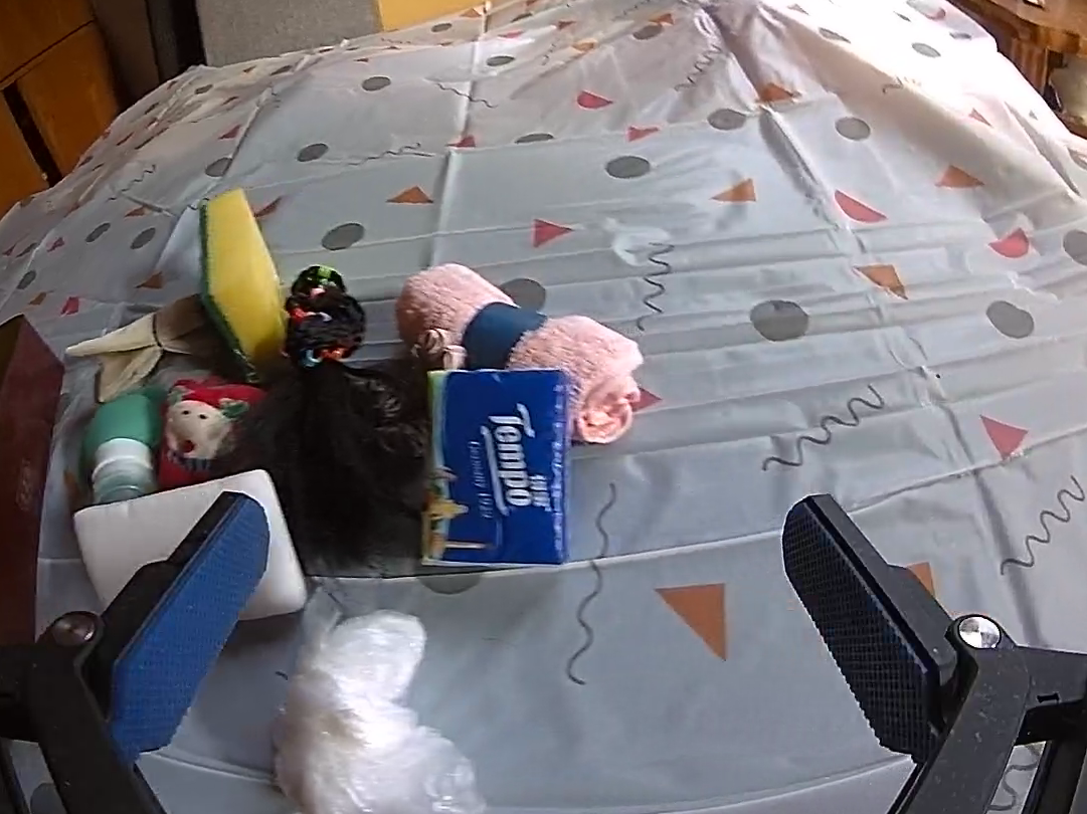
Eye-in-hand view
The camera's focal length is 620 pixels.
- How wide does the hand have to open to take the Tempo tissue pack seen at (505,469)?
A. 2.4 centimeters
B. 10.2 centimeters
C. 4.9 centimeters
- C
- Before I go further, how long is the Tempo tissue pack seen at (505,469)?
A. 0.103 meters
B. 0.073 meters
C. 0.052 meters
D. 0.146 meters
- B
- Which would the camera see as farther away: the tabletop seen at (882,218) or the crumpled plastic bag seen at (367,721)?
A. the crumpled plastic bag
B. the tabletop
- B
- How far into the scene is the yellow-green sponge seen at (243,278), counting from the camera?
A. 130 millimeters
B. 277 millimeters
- B
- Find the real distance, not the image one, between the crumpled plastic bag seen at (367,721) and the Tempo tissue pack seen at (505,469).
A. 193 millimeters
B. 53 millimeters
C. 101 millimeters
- C
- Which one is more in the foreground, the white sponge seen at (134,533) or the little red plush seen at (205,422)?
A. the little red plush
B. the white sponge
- B
